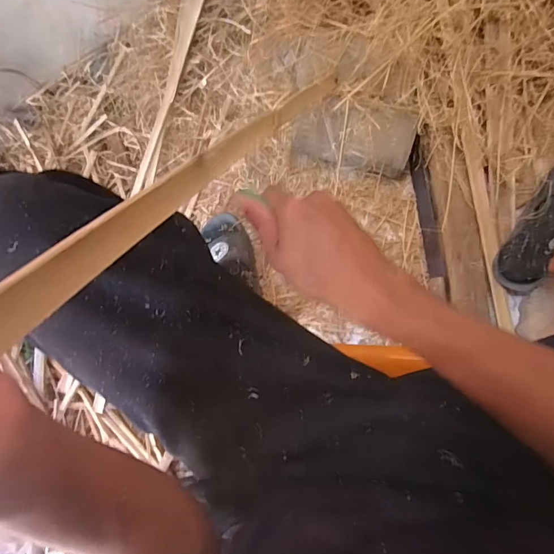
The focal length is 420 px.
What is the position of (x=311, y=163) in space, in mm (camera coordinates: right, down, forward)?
(63, -209, 784)

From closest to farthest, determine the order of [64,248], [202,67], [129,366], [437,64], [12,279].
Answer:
[12,279] < [64,248] < [129,366] < [437,64] < [202,67]

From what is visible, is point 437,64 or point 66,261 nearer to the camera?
point 66,261

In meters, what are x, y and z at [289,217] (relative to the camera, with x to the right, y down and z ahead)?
(0.009, -0.043, 0.306)

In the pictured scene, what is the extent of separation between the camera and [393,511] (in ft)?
1.055

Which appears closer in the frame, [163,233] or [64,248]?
[64,248]

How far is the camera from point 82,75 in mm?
844

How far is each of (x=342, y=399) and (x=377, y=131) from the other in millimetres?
505

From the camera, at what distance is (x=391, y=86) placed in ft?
2.299

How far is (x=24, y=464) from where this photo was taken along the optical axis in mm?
163

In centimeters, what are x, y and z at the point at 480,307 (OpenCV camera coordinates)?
(33.7, 5.2, 69.4)

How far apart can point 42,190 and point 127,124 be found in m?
0.637

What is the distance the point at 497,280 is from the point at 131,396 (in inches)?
24.37

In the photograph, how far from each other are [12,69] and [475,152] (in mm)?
849

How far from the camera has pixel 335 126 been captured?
2.396ft

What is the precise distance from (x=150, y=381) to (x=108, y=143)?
676mm

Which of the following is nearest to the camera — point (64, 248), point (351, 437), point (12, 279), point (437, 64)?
point (12, 279)

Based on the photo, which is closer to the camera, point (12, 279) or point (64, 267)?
point (12, 279)

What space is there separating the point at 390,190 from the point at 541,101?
294 mm

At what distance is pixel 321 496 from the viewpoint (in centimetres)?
34.3

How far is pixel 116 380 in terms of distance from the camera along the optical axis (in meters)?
0.311

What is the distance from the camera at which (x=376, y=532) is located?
31.0cm

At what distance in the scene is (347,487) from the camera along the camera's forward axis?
0.345m
